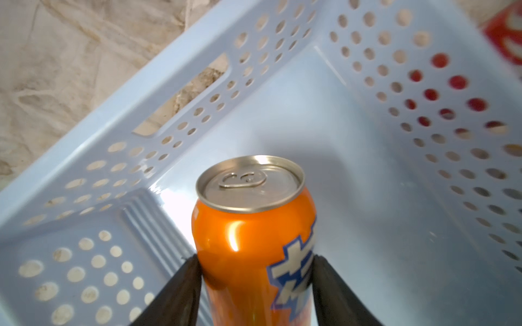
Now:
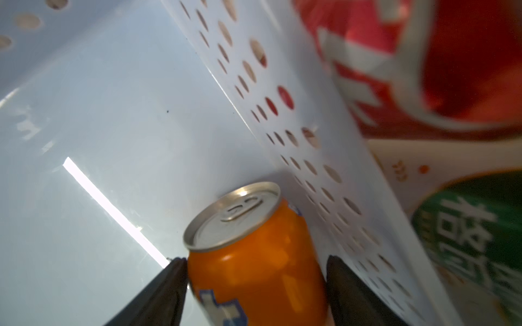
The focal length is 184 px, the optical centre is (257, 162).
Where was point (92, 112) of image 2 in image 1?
[293, 112]
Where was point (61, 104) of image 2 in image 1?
[276, 107]
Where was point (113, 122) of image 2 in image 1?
[304, 119]
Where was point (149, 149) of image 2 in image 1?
[325, 138]
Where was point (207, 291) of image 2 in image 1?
moved
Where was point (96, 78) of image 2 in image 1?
[298, 91]
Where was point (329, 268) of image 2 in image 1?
on the gripper
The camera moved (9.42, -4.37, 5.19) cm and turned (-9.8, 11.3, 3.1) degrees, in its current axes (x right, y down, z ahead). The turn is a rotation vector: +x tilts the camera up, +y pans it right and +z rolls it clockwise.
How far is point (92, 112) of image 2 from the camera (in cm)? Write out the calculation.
Same point in image 1: (293, 112)
Lens distortion: small
With the camera's turn undone = (293, 112) rotated by (9.8, -11.3, -3.1) degrees = (254, 76)
Disparity in x = 254 − 92 = 162 px
Pixels from centre = 254 − 257 = -3 px
Depth = (focal length × move right − pixels from centre × move ahead) ÷ disparity = (184 × 9.42 − (-3) × 5.19) ÷ 162 = (1733.28 − (-15.57)) ÷ 162 = 1748.85 ÷ 162 = 10.8 cm
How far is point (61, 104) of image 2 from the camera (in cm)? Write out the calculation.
Same point in image 1: (276, 107)
Lens distortion: small
With the camera's turn undone = (276, 107) rotated by (9.8, -11.3, -3.1) degrees = (235, 70)
Disparity in x = 235 − 61 = 174 px
Pixels from centre = 235 − 257 = -22 px
Depth = (focal length × move right − pixels from centre × move ahead) ÷ disparity = (184 × 9.42 − (-22) × 5.19) ÷ 174 = (1733.28 − (-114.18)) ÷ 174 = 1847.46 ÷ 174 = 10.6 cm
